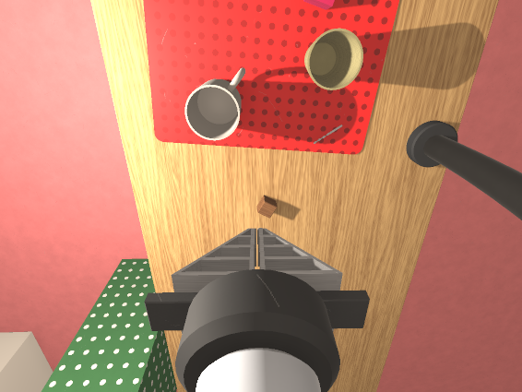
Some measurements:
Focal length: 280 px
### Estimate how far from the lens the mug near (215, 108) is.
A. 1.952 metres
B. 1.004 metres
C. 0.516 metres
C

### Identify the one closer to the camera: the cup near (334, 59) or the cube near (267, 206).
A. the cube
B. the cup
B

### Estimate how far the cube near (267, 206) lies from the mug near (215, 108) in the physical scene.
A. 1.910 metres
B. 0.449 metres
C. 0.217 metres
D. 0.926 metres
C

### How far off is pixel (161, 3) from whoever took this picture?
A. 0.443 metres
B. 0.202 metres
A

### I need to know if pixel (71, 132) is closer than 0.8 metres to the camera.
A. Yes
B. No
B

### Figure out whether pixel (47, 354) or pixel (482, 88) is nearer the camera.
A. pixel (47, 354)
B. pixel (482, 88)
B

### What distance is pixel (404, 157) from the camera at?
A. 2.793 metres
B. 1.277 metres
C. 0.584 metres
C

### Assess if pixel (246, 125) is at a larger distance from the camera than pixel (6, 113).
A. Yes
B. No
B

